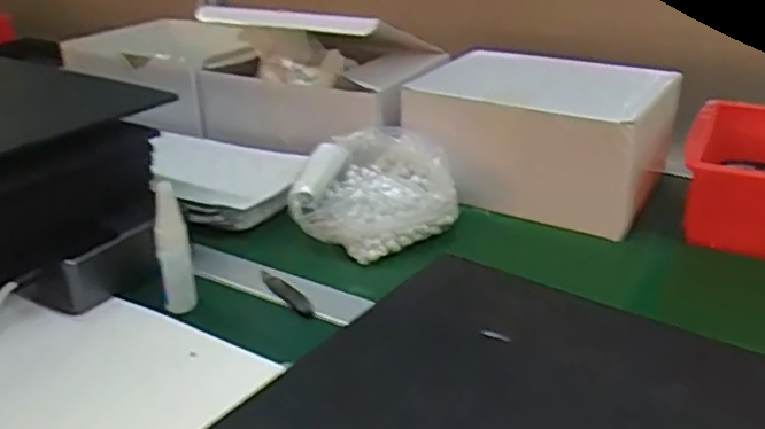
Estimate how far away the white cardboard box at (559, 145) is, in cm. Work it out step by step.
Edges: (400, 122), (668, 154)
Physical size ~ 29.0 cm
Apparent size = sqrt((668 - 400)**2 + (154 - 122)**2) = 270 px
Focal length ~ 700 px
Distance = focal length * physical size / apparent size = 700 * 29.0 / 270 = 75.2 cm
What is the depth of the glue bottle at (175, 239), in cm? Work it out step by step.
Edges: (160, 180), (185, 313)
Physical size ~ 10.7 cm
Apparent size = sqrt((185 - 160)**2 + (313 - 180)**2) = 135 px
Distance = focal length * physical size / apparent size = 700 * 10.7 / 135 = 55.5 cm
